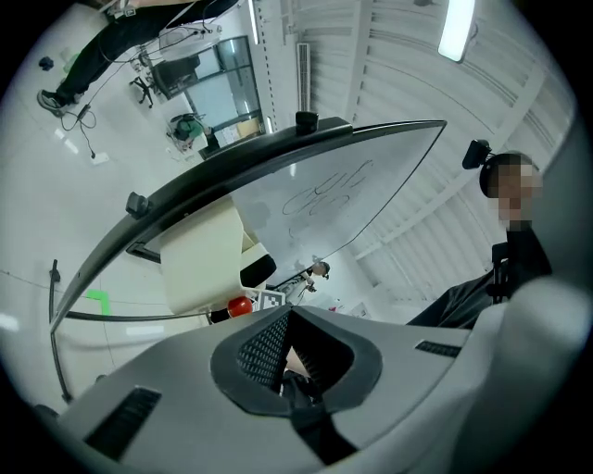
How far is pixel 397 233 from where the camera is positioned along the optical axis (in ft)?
6.225

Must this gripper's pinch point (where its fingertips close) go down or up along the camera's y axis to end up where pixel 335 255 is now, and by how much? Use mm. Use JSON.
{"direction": "down", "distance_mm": 463}

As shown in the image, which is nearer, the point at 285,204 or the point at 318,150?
the point at 318,150

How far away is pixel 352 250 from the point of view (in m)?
3.501

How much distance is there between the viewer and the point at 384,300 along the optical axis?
288.3 cm

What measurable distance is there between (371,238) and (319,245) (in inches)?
100.03

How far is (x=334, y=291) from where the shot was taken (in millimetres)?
3152

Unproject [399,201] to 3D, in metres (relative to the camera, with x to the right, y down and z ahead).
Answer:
(1.544, -0.486, 1.702)

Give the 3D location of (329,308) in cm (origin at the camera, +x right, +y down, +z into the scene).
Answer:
(74.2, 148.9, 258.3)

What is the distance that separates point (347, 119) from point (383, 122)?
1.755 ft

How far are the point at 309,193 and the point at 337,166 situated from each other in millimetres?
68

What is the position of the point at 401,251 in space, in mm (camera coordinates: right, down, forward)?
(1898, 285, 2071)

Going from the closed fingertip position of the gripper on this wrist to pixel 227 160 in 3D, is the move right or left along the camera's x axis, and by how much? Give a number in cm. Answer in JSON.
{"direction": "left", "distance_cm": 7.3}

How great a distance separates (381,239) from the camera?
2.263 m

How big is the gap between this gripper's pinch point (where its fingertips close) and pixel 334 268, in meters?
3.502

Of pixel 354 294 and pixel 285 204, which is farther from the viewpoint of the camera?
pixel 354 294

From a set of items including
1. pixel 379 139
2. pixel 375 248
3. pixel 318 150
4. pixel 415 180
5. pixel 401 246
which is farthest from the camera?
pixel 375 248

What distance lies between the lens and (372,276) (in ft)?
10.655

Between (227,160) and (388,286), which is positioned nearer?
(227,160)

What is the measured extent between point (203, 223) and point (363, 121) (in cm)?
236.6

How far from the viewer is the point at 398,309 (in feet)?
8.844

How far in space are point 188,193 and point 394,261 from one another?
10.152 feet

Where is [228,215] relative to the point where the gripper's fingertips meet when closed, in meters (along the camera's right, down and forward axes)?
(-0.073, -0.074, 0.025)

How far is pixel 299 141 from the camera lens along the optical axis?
13.5 centimetres

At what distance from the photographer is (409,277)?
2.105m

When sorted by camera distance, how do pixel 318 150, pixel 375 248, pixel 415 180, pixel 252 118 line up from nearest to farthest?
pixel 318 150 → pixel 415 180 → pixel 375 248 → pixel 252 118

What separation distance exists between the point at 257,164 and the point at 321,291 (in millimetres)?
3433
